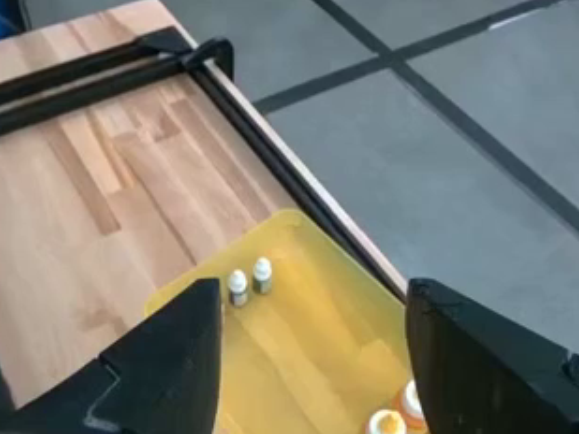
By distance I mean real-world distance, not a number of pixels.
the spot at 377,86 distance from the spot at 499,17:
0.7 m
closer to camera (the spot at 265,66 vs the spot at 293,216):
the spot at 293,216
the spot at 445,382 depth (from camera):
0.1 m
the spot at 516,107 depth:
2.2 m
